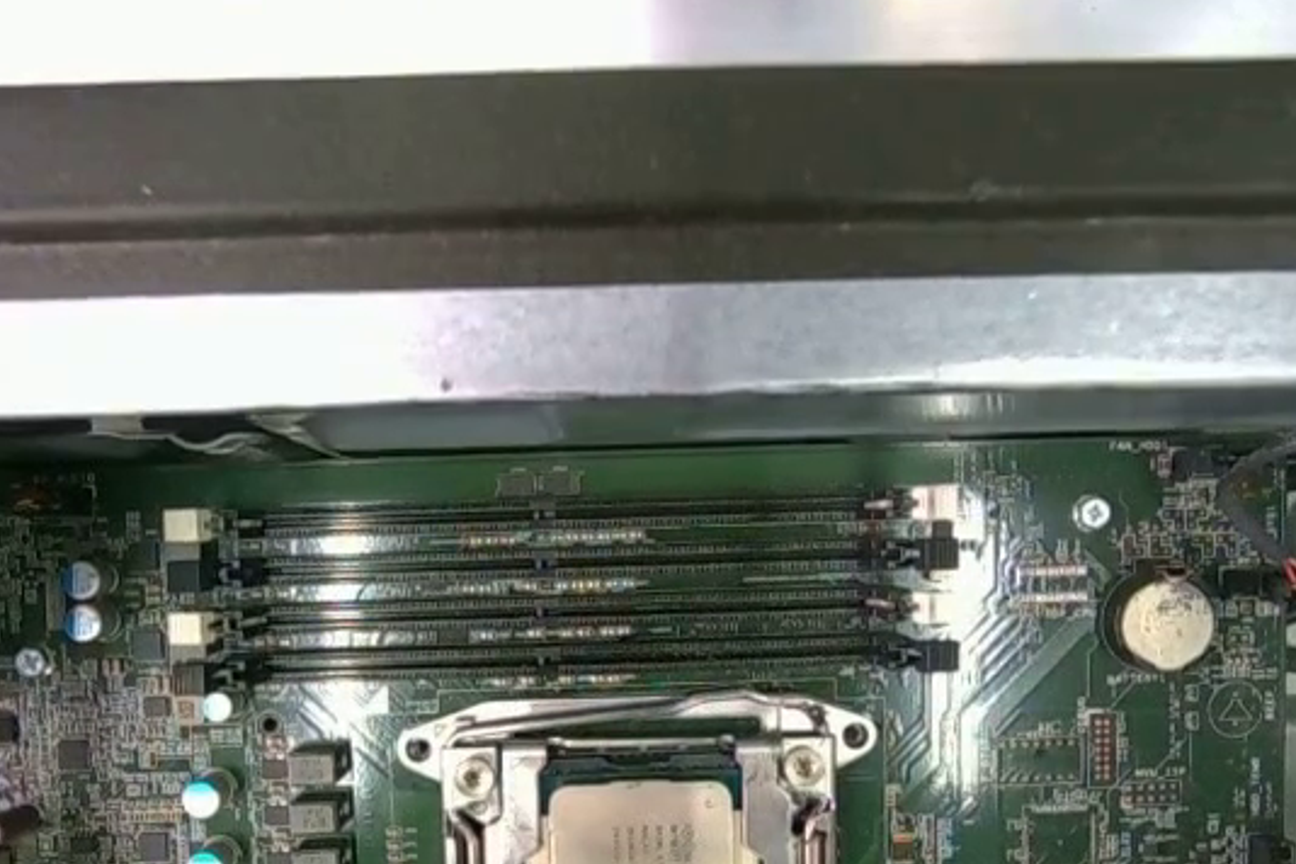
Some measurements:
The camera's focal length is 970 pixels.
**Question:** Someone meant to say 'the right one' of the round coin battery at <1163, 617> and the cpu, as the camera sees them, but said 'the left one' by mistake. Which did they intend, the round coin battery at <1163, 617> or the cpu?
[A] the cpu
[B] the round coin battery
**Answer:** [B]

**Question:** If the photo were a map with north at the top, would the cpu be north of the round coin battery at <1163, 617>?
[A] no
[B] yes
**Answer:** [A]

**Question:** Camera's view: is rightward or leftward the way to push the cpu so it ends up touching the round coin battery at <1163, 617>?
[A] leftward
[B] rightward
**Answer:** [B]

